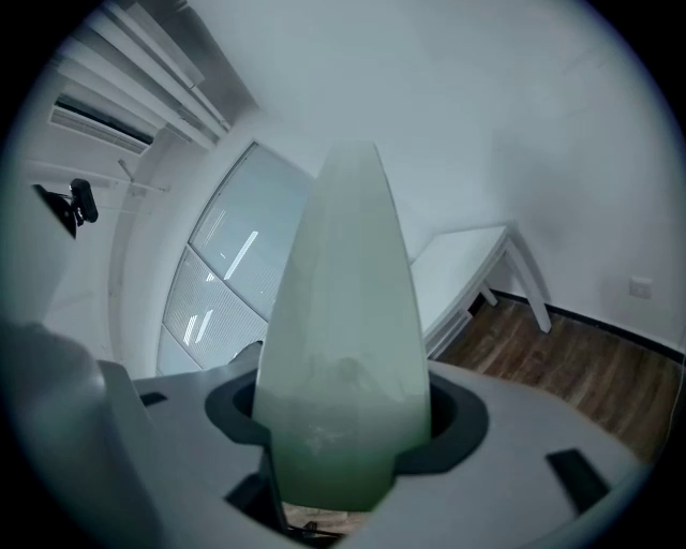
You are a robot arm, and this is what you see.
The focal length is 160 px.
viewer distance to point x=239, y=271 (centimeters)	117.8
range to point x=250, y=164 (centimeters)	112.5
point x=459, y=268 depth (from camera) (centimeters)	54.9
